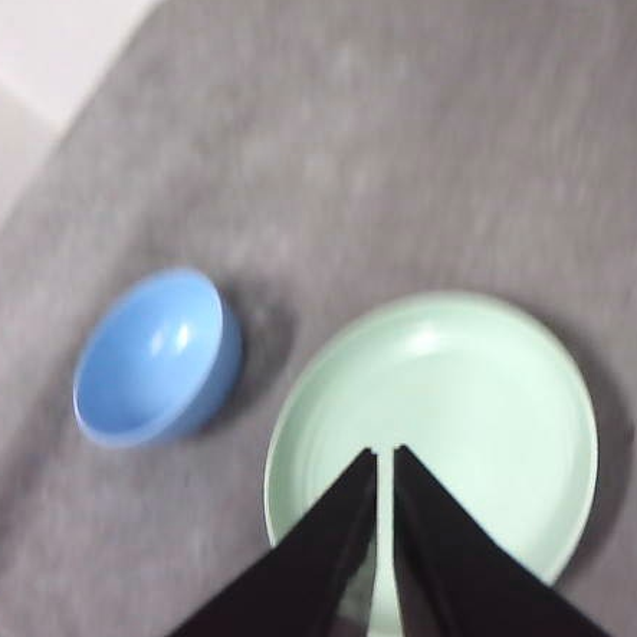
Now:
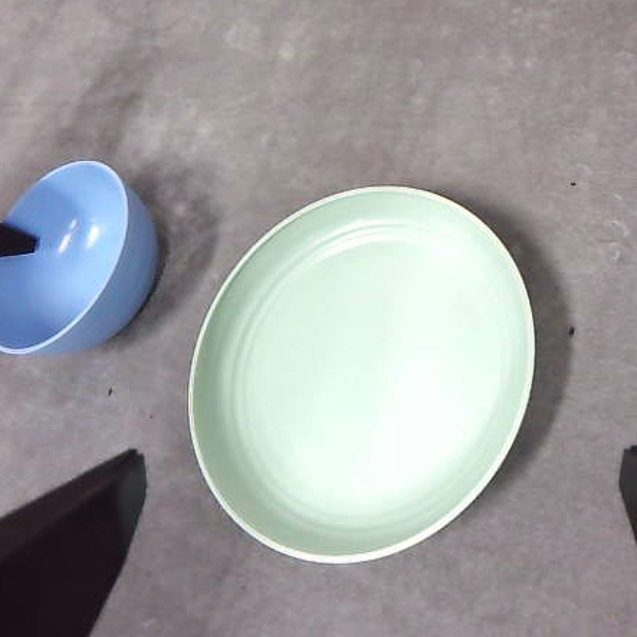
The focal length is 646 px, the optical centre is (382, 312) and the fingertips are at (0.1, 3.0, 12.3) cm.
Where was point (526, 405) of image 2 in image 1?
[592, 498]
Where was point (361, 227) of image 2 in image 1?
[427, 335]
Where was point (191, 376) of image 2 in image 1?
[267, 468]
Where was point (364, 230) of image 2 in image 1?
[429, 338]
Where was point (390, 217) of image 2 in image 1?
[454, 327]
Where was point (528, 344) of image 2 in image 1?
[590, 441]
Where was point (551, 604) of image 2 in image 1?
out of view
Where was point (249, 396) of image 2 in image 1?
[319, 489]
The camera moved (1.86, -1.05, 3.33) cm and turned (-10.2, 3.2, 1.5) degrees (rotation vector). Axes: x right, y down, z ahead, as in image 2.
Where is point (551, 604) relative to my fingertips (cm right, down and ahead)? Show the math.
In image 1: out of view, so can't triangulate
Depth by eye ≈ 28.2 cm
Right of the camera ≈ 7.3 cm
Down from the camera ≈ 12.6 cm
Offset = (right, down, depth) - fingertips = (7.3, 12.6, 28.2) - (0.1, 3.0, 12.3) = (7.2, 9.6, 15.9) cm
Is that point where the fingertips would close? no
